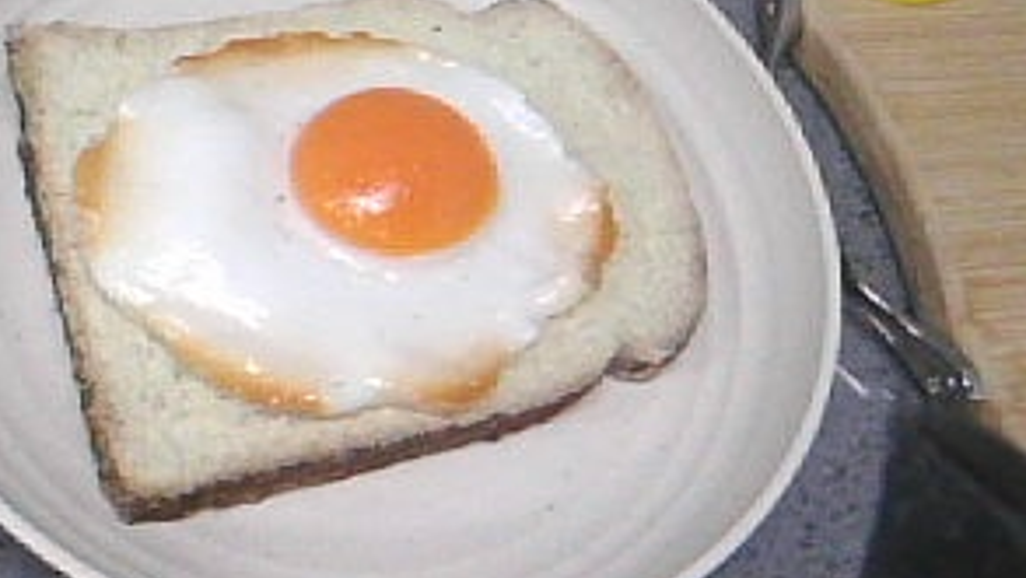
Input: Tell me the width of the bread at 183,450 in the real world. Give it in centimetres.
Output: 13.3 centimetres
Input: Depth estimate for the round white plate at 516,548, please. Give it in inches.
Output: 12.6 inches
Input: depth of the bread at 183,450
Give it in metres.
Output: 0.305 metres
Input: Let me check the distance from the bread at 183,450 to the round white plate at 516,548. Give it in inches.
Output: 2.6 inches
